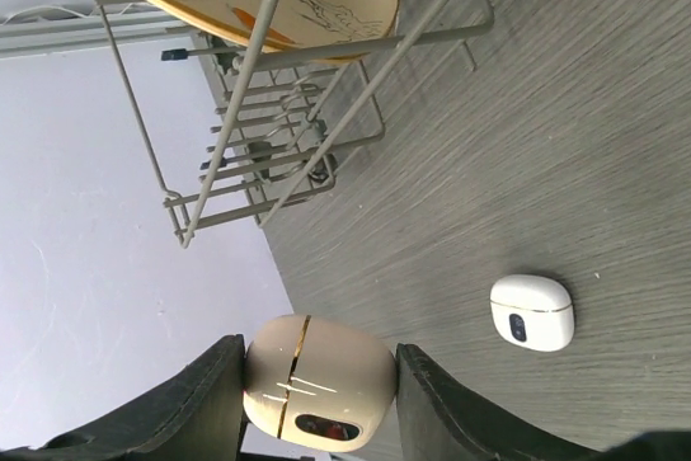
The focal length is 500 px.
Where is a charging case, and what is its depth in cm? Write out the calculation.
Position in the image: (320, 376)
Edge pixels: (245, 361), (388, 406)
Apparent size = sqrt((388 - 245)**2 + (406 - 361)**2) = 150 px
Physical size ~ 4.2 cm
Distance from the camera = focal length * physical size / apparent size = 500 * 4.2 / 150 = 14.0 cm
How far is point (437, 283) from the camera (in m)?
0.39
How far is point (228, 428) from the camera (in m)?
0.12
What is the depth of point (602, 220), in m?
0.25
